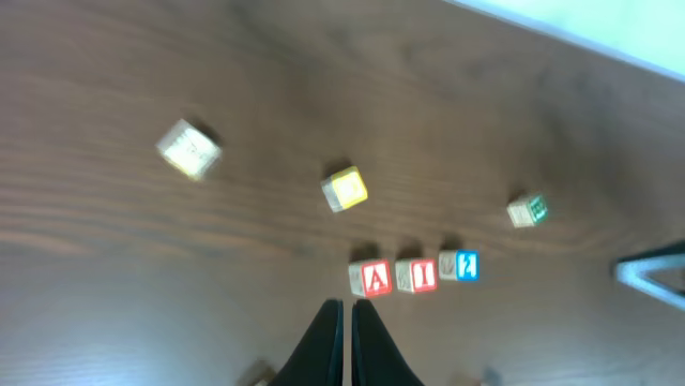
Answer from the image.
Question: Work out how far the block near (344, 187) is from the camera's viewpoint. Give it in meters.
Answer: 0.336 meters

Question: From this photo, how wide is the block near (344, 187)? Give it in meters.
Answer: 0.038 meters

